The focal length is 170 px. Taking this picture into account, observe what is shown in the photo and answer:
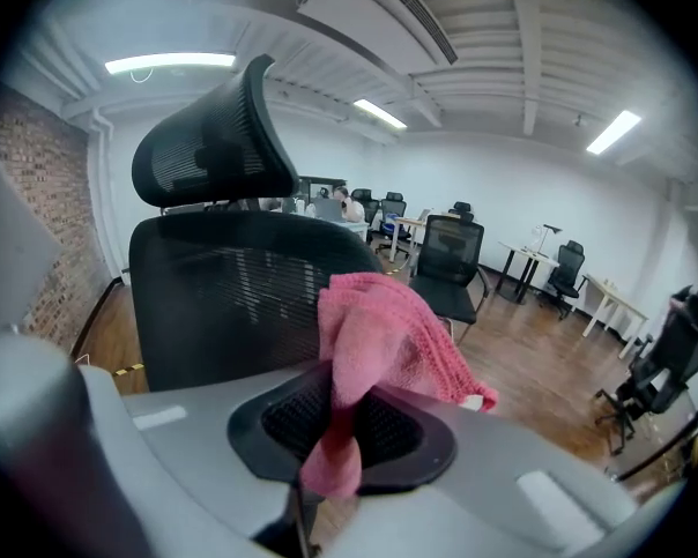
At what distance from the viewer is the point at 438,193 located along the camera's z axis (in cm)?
314.7

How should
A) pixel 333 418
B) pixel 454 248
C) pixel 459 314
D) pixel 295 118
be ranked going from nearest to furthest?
pixel 333 418 → pixel 459 314 → pixel 454 248 → pixel 295 118

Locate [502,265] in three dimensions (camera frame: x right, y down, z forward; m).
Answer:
(2.826, -0.251, 2.621)

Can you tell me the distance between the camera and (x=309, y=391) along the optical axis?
0.076 m

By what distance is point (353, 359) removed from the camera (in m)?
0.090

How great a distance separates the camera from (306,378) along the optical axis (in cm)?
7.8

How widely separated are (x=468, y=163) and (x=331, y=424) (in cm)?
402.2

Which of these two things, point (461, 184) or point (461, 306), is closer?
point (461, 306)

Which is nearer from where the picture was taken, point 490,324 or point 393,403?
point 393,403

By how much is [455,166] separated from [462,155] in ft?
0.865

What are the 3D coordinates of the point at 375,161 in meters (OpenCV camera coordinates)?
(0.650, -2.902, 3.792)

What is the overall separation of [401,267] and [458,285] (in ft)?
4.654

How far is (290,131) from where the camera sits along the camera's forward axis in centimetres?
245.7

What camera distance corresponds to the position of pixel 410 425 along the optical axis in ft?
0.182

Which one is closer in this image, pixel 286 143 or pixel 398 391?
pixel 398 391

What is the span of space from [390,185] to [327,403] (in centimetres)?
443.0

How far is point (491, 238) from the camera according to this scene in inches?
104.93

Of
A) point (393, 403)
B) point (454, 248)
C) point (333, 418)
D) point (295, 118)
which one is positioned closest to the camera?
point (393, 403)

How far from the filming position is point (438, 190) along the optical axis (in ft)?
10.271

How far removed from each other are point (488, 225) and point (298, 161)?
3.734m

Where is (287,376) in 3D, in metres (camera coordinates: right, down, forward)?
(-0.030, 0.047, 0.076)

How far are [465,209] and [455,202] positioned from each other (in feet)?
0.777

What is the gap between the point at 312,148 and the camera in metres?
2.902
